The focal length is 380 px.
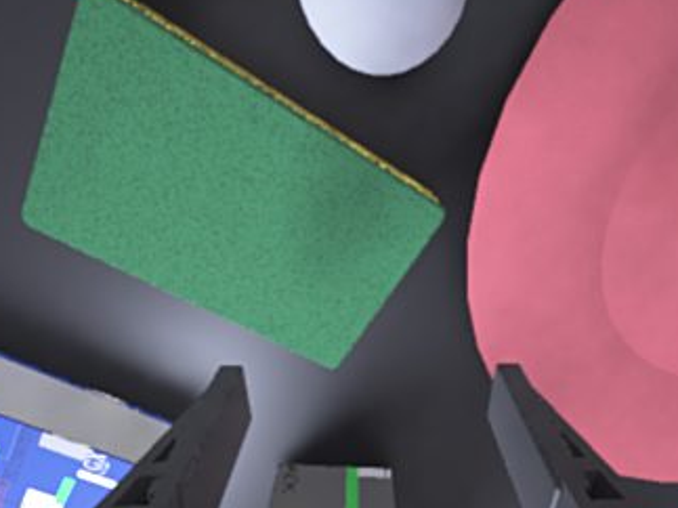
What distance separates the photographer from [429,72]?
0.409 feet

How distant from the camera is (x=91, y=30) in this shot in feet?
0.349

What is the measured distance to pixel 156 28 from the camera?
4.13 inches

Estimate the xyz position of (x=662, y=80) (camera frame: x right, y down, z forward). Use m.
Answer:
(0.103, -0.054, 0.113)

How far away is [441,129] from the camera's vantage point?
13.0 cm

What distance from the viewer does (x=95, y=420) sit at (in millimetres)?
171

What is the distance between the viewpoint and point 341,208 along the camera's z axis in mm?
118

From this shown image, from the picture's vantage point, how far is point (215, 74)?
0.353 feet

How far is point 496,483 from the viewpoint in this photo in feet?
0.626

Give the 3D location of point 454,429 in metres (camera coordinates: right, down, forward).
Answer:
(0.060, 0.088, 0.178)
